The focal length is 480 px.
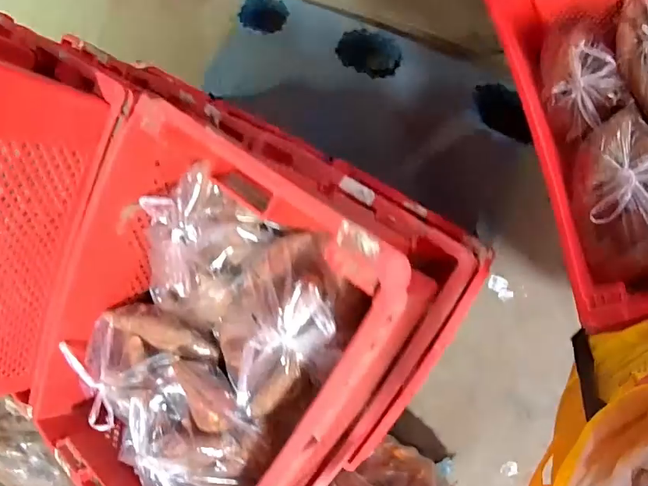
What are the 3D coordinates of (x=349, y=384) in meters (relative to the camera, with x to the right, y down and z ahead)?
(0.026, 0.146, 0.479)

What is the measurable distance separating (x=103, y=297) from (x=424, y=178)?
924 mm

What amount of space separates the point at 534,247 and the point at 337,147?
2.196 feet

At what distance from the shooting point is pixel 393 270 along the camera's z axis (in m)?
0.412

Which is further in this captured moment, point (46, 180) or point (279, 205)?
point (46, 180)

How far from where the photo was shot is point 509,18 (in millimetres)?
776

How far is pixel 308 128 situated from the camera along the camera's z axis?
1.447 m

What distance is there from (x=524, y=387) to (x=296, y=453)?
45.80 inches

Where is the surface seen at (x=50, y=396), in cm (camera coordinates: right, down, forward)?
(-49.4, 28.8, 74.0)

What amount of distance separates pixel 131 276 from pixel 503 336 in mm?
1126

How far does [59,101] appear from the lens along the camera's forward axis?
56.4 cm

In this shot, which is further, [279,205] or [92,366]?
[92,366]

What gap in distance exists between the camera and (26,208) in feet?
1.875

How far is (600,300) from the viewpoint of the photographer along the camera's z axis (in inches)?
27.10

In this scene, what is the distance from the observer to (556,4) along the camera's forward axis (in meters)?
0.761

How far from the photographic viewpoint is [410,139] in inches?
52.72

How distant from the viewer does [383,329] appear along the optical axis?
1.495 ft

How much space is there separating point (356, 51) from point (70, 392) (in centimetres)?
128.9

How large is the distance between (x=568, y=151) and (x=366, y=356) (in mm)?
626

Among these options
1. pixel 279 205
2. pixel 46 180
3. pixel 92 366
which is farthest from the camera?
pixel 92 366

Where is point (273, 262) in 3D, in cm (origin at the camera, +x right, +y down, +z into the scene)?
(-6.2, 2.4, 58.8)

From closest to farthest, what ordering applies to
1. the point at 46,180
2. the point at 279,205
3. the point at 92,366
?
the point at 279,205, the point at 46,180, the point at 92,366
